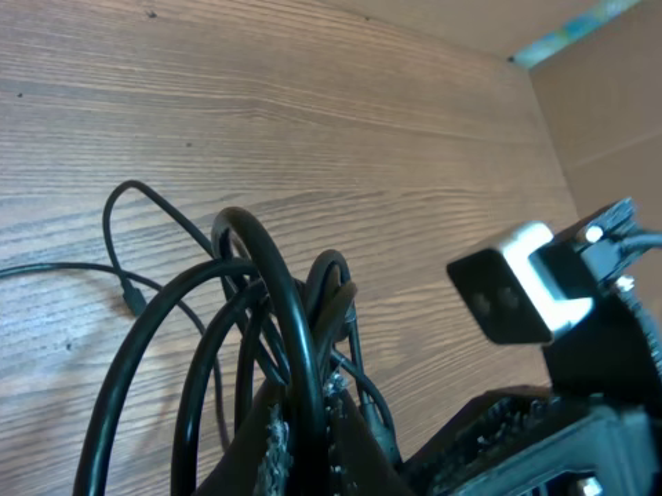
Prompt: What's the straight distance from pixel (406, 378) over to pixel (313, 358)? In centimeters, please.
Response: 41.2 cm

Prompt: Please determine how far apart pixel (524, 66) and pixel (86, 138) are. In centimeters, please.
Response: 83.2 cm

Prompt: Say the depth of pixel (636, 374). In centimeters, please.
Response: 15.9 cm

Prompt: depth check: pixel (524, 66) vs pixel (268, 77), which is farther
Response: pixel (524, 66)

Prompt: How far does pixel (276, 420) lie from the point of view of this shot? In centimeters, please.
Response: 7.5 cm

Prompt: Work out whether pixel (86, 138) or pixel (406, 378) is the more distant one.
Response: pixel (406, 378)

